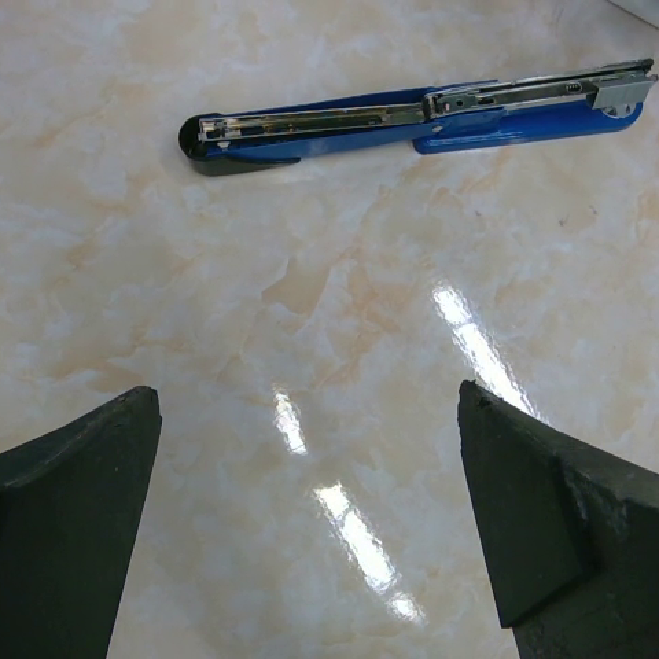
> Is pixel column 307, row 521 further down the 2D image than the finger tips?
yes
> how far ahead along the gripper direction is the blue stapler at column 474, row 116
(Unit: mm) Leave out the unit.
210
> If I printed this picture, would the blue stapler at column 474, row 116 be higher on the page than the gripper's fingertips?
yes
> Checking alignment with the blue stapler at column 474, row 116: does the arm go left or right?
right
